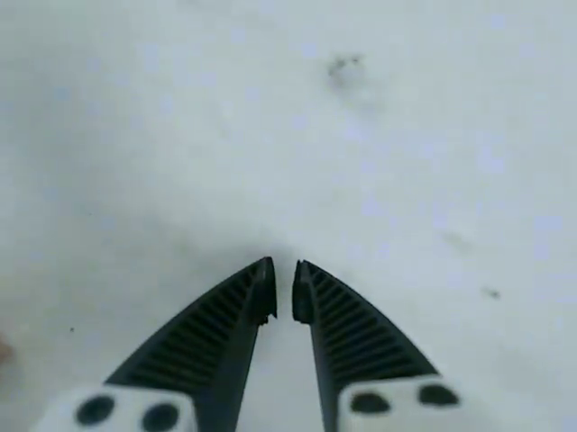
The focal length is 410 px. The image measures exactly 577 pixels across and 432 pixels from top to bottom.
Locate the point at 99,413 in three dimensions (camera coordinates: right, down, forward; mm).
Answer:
(-34, 37, 75)

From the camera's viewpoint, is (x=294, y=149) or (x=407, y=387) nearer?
(x=407, y=387)

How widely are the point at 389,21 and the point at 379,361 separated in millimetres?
86

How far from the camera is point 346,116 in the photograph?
4.69 inches

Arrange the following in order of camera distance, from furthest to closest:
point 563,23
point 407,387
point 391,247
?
point 391,247 → point 563,23 → point 407,387

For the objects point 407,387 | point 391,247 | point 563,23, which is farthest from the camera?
point 391,247

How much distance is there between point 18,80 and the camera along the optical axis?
4.60 inches

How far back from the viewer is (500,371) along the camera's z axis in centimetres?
15.5

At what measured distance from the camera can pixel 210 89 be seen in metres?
0.117

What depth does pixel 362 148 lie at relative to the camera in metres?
0.123

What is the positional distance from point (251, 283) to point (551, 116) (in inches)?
3.88

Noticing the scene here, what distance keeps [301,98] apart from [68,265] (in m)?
0.097

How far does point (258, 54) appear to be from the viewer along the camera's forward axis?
0.113 metres

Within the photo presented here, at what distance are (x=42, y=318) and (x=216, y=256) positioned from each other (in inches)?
2.78

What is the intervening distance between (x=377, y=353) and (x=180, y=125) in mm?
82

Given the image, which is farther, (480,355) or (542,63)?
(480,355)

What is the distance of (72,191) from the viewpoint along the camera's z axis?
0.425ft

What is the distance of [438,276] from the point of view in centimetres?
13.9

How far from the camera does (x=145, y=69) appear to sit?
0.115 m

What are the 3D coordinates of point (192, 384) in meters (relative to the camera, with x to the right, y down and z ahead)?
(-0.018, 0.035, 0.083)

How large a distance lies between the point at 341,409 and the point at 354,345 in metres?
0.020

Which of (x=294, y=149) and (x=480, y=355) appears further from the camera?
(x=480, y=355)

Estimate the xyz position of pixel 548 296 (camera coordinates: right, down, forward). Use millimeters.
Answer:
(92, 30, 142)
